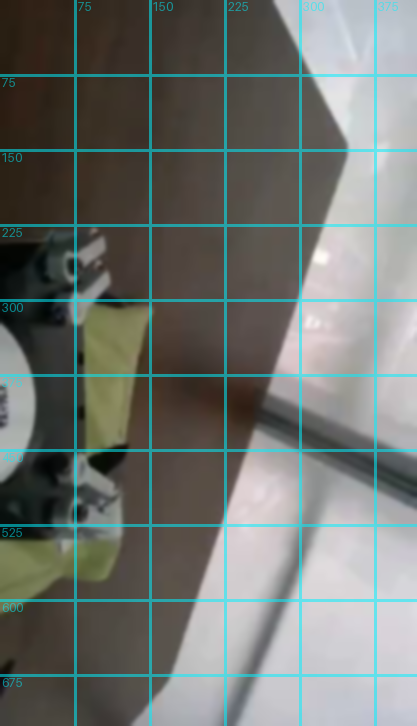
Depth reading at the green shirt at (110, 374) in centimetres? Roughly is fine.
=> 34 centimeters
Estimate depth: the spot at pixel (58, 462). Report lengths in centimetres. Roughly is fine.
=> 13 centimeters
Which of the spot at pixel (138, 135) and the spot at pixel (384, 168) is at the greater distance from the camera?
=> the spot at pixel (384, 168)
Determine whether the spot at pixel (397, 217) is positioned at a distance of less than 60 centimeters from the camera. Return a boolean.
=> false
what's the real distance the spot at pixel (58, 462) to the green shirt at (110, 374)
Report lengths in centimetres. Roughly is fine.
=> 22 centimeters
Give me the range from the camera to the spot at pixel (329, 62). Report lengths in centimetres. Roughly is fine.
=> 82 centimeters
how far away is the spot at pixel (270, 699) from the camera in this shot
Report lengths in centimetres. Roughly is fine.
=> 89 centimeters
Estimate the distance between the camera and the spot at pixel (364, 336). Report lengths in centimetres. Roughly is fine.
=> 80 centimeters
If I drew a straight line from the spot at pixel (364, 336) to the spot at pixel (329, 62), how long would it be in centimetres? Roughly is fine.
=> 61 centimeters
